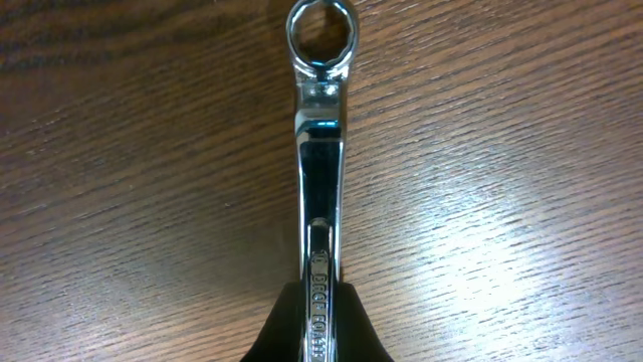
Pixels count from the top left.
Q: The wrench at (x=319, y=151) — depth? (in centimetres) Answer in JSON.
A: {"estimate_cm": 8.2}
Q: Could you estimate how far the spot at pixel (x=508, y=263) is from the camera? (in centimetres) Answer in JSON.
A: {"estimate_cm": 9.8}
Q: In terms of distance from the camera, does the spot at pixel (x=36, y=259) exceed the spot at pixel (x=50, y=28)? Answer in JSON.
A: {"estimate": true}
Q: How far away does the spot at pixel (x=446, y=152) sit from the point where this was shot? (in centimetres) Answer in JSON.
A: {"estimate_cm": 8.6}
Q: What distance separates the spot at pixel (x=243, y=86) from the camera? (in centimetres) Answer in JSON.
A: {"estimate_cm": 8.0}
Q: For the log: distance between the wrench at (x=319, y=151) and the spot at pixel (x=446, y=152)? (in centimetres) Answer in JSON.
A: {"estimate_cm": 3.4}
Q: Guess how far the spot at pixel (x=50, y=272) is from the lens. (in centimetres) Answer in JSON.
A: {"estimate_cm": 9.7}
